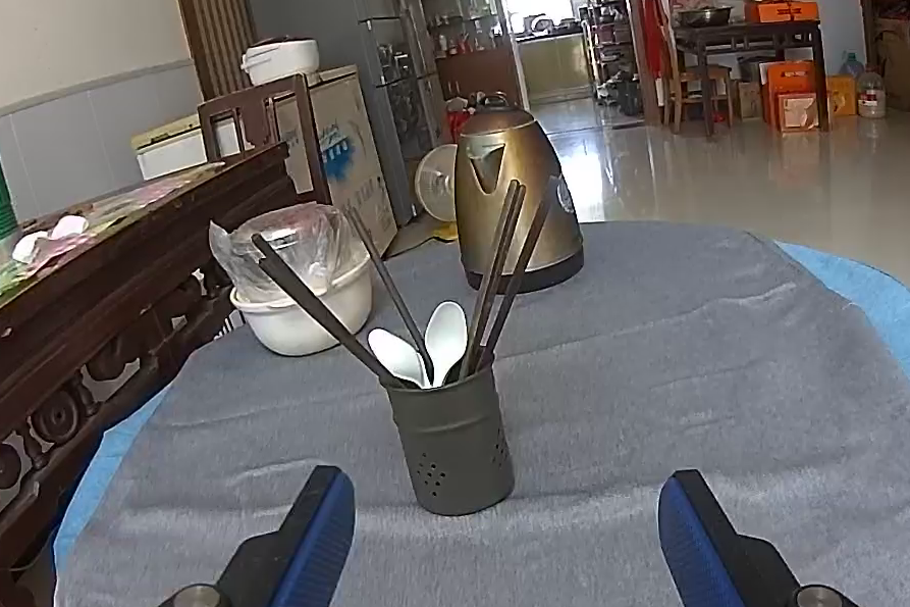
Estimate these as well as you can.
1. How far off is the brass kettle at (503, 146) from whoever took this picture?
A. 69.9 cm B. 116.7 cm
A
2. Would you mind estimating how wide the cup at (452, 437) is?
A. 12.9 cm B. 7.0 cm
B
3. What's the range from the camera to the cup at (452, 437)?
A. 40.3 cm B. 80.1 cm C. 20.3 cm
A
